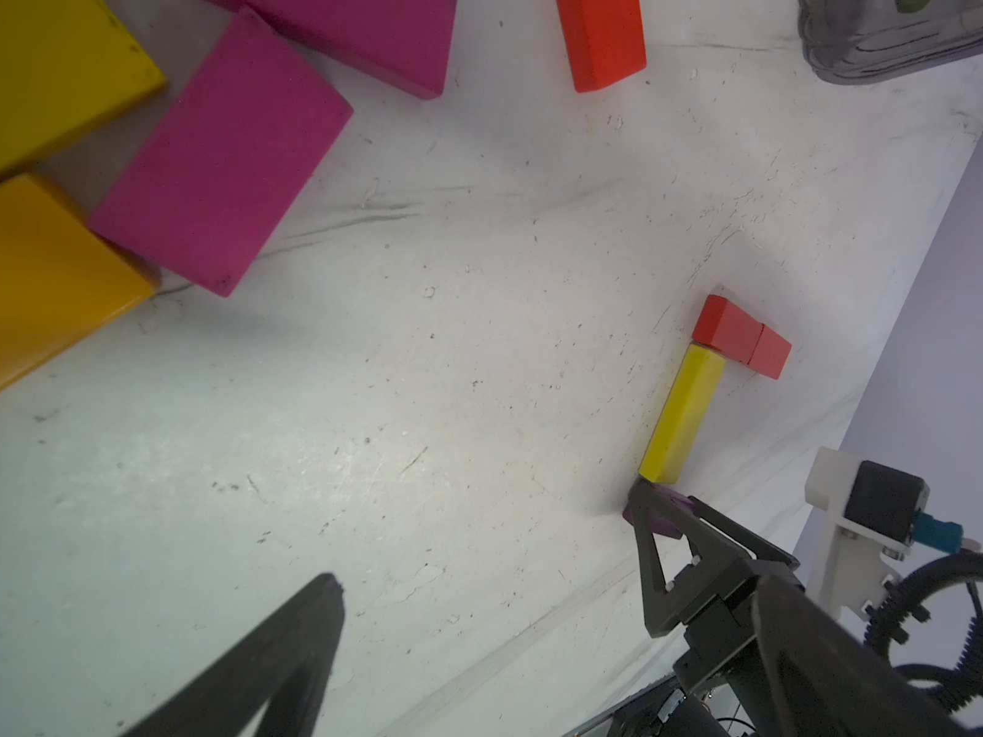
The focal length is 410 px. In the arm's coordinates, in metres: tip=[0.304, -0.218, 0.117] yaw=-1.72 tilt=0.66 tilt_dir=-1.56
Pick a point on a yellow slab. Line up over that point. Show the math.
Yellow slab: at (65, 70)
Where the gripper would land: (407, 423)
Offset right in the picture ~ -0.062 m
Offset up in the picture ~ 0.104 m
Picture right, in the arm's axes = (cos(yaw), sin(yaw)) = (cos(-1.72), sin(-1.72)) = (-0.149, -0.989)
Picture up, in the arm's axes = (-sin(yaw), cos(yaw)) = (0.989, -0.149)
Move = offset right * picture right + offset up * picture up = -0.062 * (-0.149, -0.989) + 0.104 * (0.989, -0.149) = (0.112, 0.046) m
Goal = tip + move = (0.304, -0.218) + (0.112, 0.046) = (0.416, -0.172) m
Length of the move = sqrt(0.112**2 + 0.046**2) = 0.121 m
Lined up before the move (within 0.02 m)? 0.121 >= 0.02, so no
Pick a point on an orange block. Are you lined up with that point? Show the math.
Orange block: at (601, 24)
Where the gripper would land: (407, 423)
Offset right in the picture ~ 0.082 m
Offset up in the picture ~ 0.135 m
Picture right, in the arm's axes = (cos(yaw), sin(yaw)) = (cos(-1.72), sin(-1.72)) = (-0.149, -0.989)
Picture up, in the arm's axes = (-sin(yaw), cos(yaw)) = (0.989, -0.149)
Move = offset right * picture right + offset up * picture up = 0.082 * (-0.149, -0.989) + 0.135 * (0.989, -0.149) = (0.121, -0.101) m
Goal = tip + move = (0.304, -0.218) + (0.121, -0.101) = (0.425, -0.319) m
Length of the move = sqrt(0.121**2 + (-0.101)**2) = 0.158 m
Lined up (within 0.02 m)? 0.158 >= 0.02, so no
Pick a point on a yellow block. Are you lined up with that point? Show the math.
Yellow block: at (700, 372)
Where the gripper would land: (407, 423)
Offset right in the picture ~ 0.181 m
Offset up in the picture ~ -0.020 m (measured parallel to the ground, though from here the point appears above the landing spot)
Picture right, in the arm's axes = (cos(yaw), sin(yaw)) = (cos(-1.72), sin(-1.72)) = (-0.149, -0.989)
Picture up, in the arm's axes = (-sin(yaw), cos(yaw)) = (0.989, -0.149)
Move = offset right * picture right + offset up * picture up = 0.181 * (-0.149, -0.989) + (-0.020) * (0.989, -0.149) = (-0.047, -0.176) m
Goal = tip + move = (0.304, -0.218) + (-0.047, -0.176) = (0.257, -0.394) m
Length of the move = sqrt((-0.047)**2 + (-0.176)**2) = 0.182 m
Lined up (within 0.02 m)? 0.182 >= 0.02, so no
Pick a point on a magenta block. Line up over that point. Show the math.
Magenta block: at (204, 193)
Where the gripper would land: (407, 423)
Offset right in the picture ~ -0.045 m
Offset up in the picture ~ 0.081 m
Picture right, in the arm's axes = (cos(yaw), sin(yaw)) = (cos(-1.72), sin(-1.72)) = (-0.149, -0.989)
Picture up, in the arm's axes = (-sin(yaw), cos(yaw)) = (0.989, -0.149)
Move = offset right * picture right + offset up * picture up = -0.045 * (-0.149, -0.989) + 0.081 * (0.989, -0.149) = (0.087, 0.032) m
Goal = tip + move = (0.304, -0.218) + (0.087, 0.032) = (0.391, -0.186) m
Length of the move = sqrt(0.087**2 + 0.032**2) = 0.093 m
Lined up before the move (within 0.02 m)? 0.093 >= 0.02, so no
